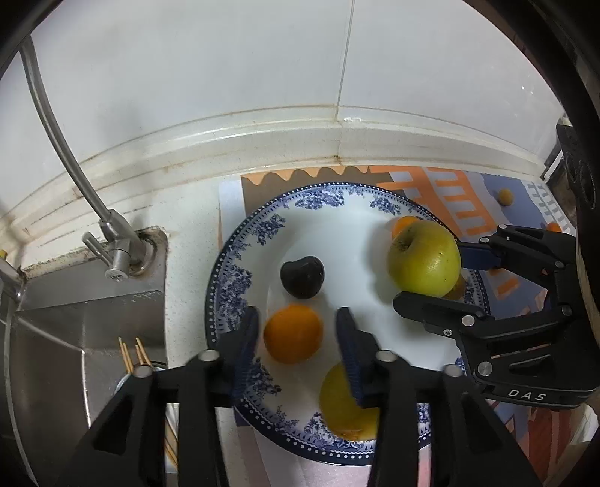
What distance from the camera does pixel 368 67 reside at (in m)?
0.165

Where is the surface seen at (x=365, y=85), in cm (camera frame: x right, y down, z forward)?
(7.1, -17.5, 18.4)

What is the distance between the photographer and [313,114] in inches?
8.09

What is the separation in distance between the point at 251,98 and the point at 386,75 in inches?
5.61

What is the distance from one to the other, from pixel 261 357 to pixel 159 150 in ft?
0.686

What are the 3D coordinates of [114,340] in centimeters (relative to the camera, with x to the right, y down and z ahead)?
(-16.1, 7.6, 14.4)

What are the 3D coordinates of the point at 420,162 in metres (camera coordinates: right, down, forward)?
(0.163, -0.122, 0.256)

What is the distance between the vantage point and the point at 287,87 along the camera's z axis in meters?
0.176

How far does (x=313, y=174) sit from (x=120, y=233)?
18.4 centimetres

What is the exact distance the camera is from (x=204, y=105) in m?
0.169

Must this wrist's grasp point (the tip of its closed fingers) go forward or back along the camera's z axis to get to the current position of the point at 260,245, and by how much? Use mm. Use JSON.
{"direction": "forward", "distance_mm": 37}

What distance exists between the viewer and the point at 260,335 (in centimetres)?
13.4

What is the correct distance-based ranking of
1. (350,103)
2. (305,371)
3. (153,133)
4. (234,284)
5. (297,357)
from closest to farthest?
(297,357) < (305,371) < (234,284) < (153,133) < (350,103)

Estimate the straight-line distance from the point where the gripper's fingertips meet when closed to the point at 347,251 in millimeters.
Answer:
70

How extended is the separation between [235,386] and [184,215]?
0.565 feet

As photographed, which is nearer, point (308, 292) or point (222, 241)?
point (308, 292)

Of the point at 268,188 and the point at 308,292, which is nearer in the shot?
the point at 308,292

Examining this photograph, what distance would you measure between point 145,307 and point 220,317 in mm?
87

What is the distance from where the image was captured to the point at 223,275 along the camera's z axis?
14.9 cm

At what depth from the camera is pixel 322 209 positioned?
0.191 metres

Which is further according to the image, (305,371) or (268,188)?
(268,188)

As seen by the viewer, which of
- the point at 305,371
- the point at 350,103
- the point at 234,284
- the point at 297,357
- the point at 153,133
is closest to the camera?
the point at 297,357

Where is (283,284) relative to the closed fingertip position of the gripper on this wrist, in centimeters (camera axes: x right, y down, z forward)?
(-0.9, -1.5, 1.5)

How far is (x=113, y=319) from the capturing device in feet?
0.504

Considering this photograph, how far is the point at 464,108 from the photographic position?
0.689 feet

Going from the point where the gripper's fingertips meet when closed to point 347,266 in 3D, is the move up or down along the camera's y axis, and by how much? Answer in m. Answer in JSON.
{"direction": "up", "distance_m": 0.026}
